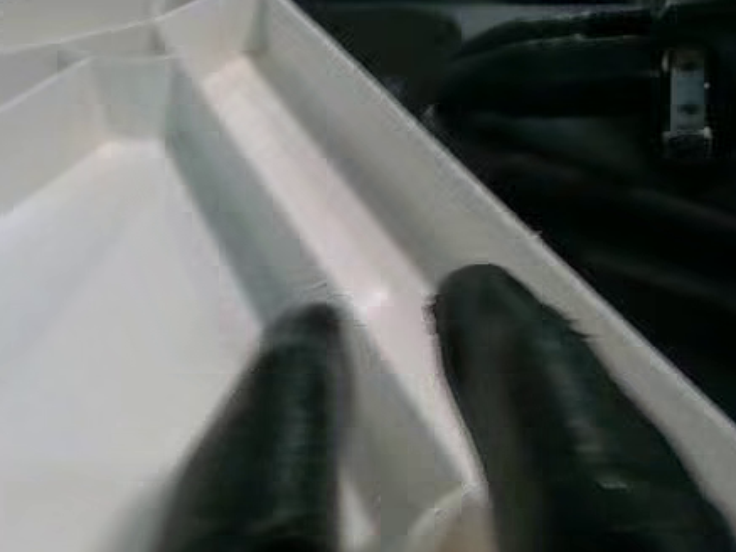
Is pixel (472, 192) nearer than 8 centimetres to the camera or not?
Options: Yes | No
No

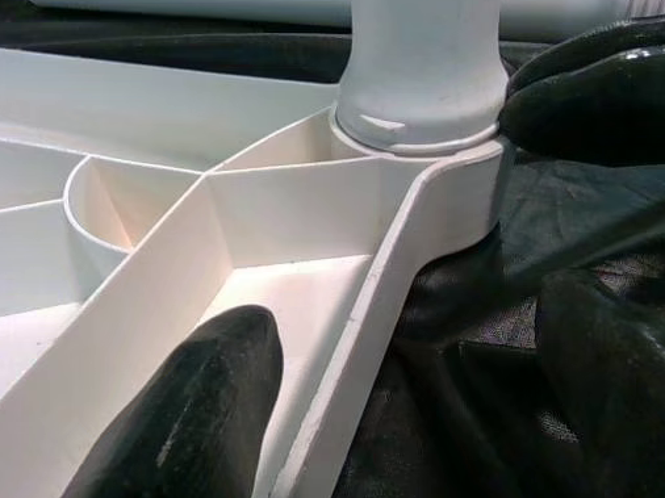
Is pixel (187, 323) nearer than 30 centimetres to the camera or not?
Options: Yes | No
Yes

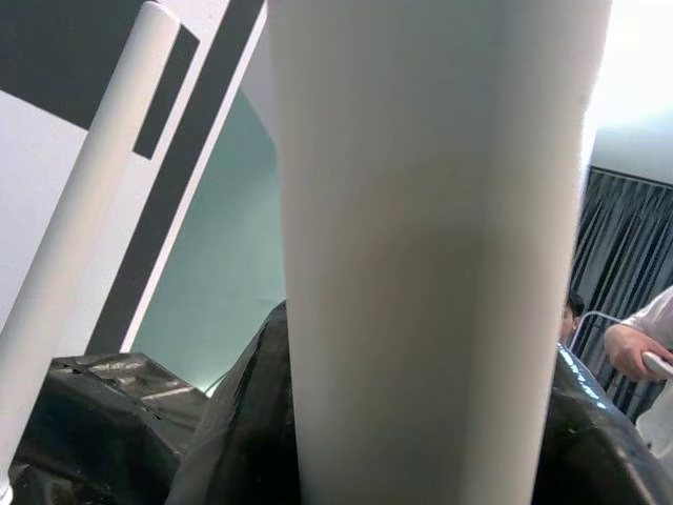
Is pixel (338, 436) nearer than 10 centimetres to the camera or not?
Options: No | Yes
Yes

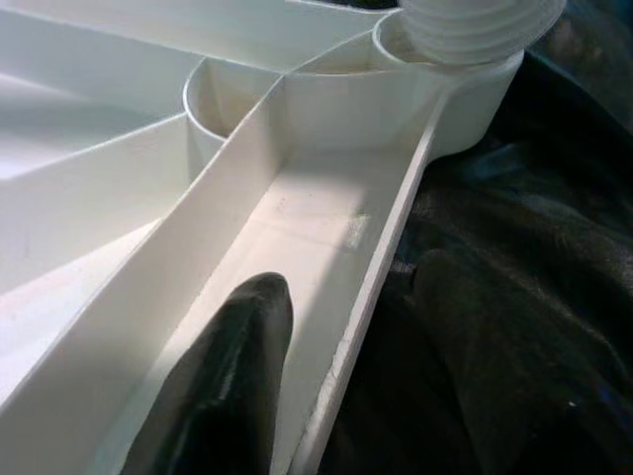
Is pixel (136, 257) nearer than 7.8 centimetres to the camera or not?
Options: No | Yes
No

